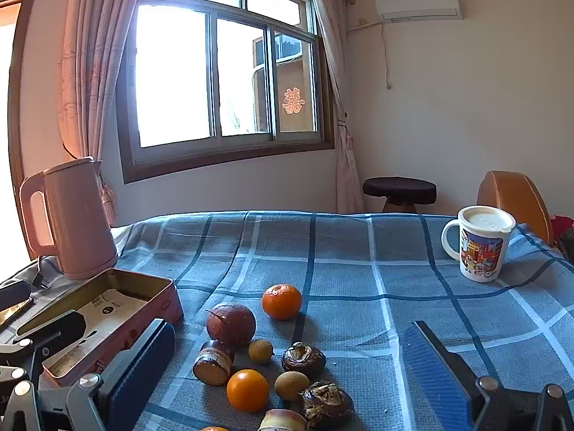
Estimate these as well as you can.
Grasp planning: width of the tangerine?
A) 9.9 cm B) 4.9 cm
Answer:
B
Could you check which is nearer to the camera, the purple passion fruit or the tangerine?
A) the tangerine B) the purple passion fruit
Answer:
B
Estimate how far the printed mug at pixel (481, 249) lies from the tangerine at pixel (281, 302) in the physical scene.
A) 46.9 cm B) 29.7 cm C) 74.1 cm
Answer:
B
